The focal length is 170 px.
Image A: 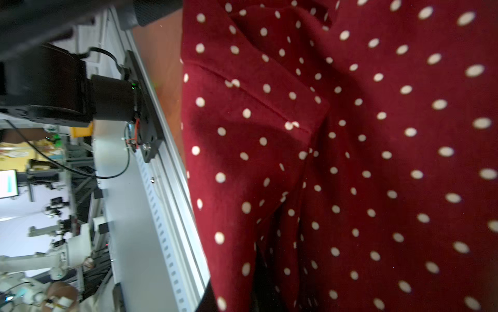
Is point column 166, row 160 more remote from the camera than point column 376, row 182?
yep
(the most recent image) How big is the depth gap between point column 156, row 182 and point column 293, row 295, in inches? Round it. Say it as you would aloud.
seven inches
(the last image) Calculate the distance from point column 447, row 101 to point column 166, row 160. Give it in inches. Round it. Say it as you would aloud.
ten inches
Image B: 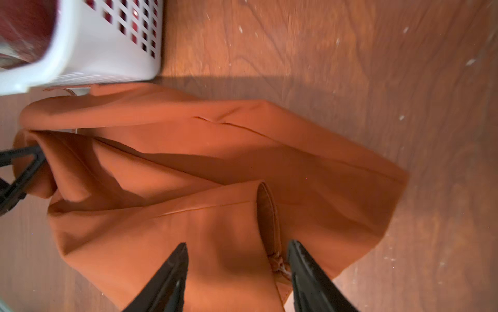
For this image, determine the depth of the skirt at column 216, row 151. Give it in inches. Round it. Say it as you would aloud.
seven inches
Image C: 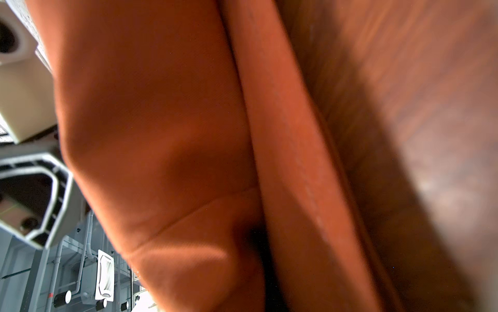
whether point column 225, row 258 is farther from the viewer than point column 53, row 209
nope
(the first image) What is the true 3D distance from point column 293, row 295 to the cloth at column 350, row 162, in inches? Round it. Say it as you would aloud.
three inches
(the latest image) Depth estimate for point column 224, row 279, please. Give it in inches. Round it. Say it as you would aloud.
three inches
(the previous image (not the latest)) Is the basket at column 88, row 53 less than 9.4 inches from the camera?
yep
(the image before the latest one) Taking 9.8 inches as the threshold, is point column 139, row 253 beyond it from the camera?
nope
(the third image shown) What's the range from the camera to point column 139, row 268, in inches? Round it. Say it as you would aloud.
three inches
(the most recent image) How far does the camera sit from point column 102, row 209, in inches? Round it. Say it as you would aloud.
three inches
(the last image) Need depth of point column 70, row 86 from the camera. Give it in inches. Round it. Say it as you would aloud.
two inches
